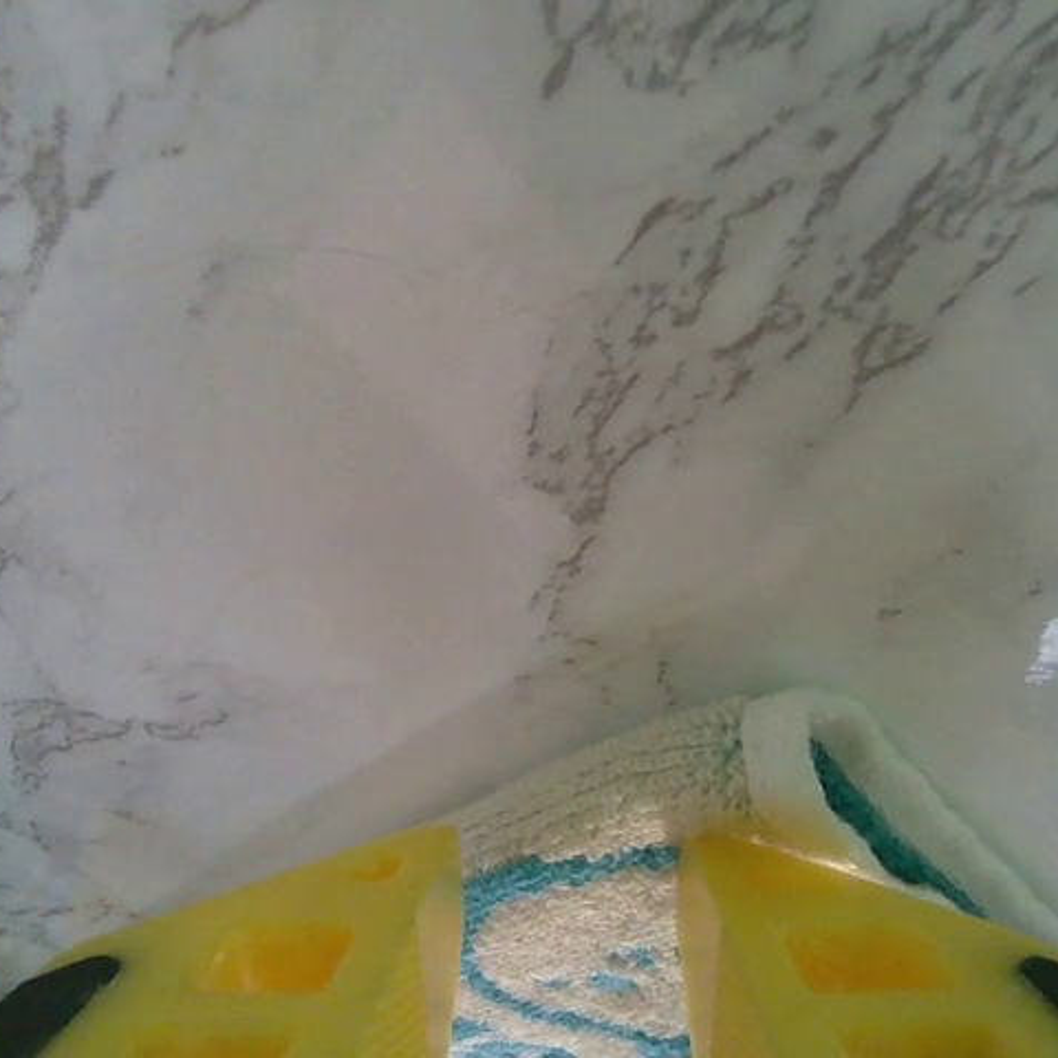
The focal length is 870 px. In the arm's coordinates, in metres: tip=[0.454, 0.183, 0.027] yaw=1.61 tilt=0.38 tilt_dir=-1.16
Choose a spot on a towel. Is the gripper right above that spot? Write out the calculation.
Towel: at (574, 847)
Spot straight below the gripper: (593, 821)
Error right in the picture ≈ -0.002 m
Error up in the picture ≈ -0.005 m
Picture right, in the arm's axes = (cos(yaw), sin(yaw)) = (cos(1.61), sin(1.61)) = (-0.039, 0.999)
Picture up, in the arm's axes = (-sin(yaw), cos(yaw)) = (-0.999, -0.039)
Move = error right * picture right + error up * picture up = -0.002 * (-0.039, 0.999) + (-0.005) * (-0.999, -0.039) = (0.005, -0.002) m
Target = tip + move = (0.454, 0.183) + (0.005, -0.002) = (0.459, 0.181) m
Distance to move = sqrt(0.005^2 + (-0.002)^2) = 0.005 m
Lined up (within 0.02 m)? 0.005 < 0.02, so yes
